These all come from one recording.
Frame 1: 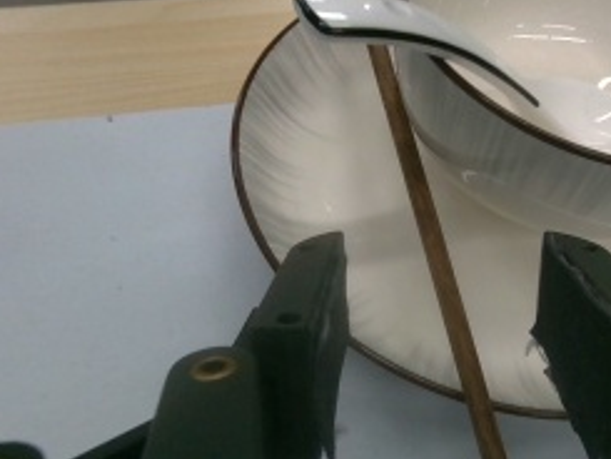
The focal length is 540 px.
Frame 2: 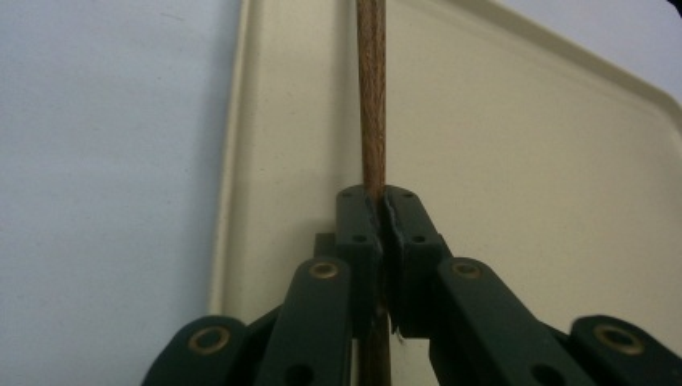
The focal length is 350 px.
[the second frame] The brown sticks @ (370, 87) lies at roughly 13.1 centimeters from the camera.
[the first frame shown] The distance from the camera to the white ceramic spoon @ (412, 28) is 11.2 centimeters.
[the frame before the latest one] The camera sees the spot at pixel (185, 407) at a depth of 6.5 centimeters.
